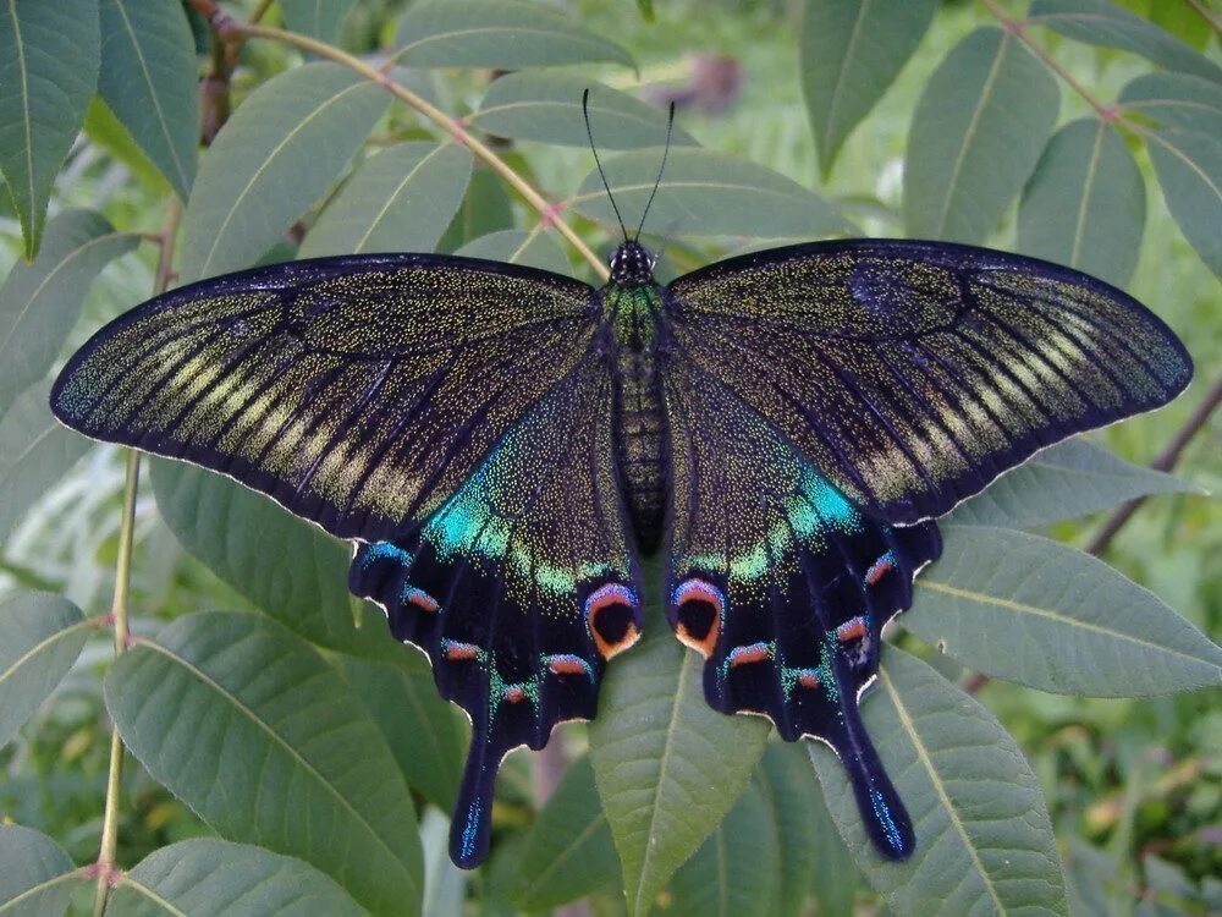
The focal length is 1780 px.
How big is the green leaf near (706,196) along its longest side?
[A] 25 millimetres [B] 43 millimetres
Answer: A
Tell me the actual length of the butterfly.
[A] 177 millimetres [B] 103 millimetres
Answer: B
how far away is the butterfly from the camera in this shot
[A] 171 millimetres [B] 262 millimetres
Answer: A
